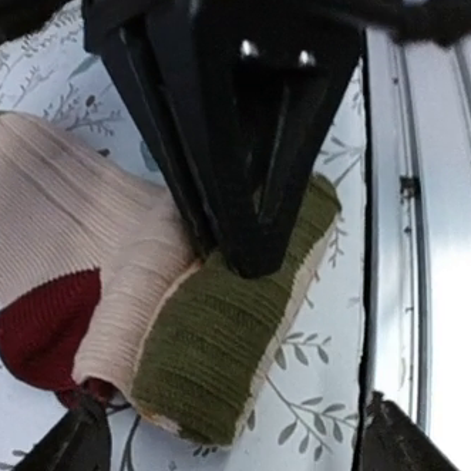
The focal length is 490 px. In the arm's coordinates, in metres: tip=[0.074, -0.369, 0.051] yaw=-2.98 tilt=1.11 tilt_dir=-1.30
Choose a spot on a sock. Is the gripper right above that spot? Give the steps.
Sock: pixel (30, 211)
Going straight down, the gripper lands at: (268, 447)
Error right in the image ≈ -0.097 m
Error up in the image ≈ 0.093 m
Image right, in the arm's axes = (cos(yaw), sin(yaw)) = (cos(-2.98), sin(-2.98)) = (-0.987, -0.161)
Image up, in the arm's axes = (-sin(yaw), cos(yaw)) = (0.161, -0.987)
Move = error right × image right + error up × image up = -0.097 × (-0.987, -0.161) + 0.093 × (0.161, -0.987) = (0.111, -0.076) m
Target = tip + move = (0.074, -0.369) + (0.111, -0.076) = (0.185, -0.445) m
Distance to move = √(0.111² + (-0.076)²) = 0.135 m
Lined up (within 0.02 m)? 0.135 ≥ 0.02, so no
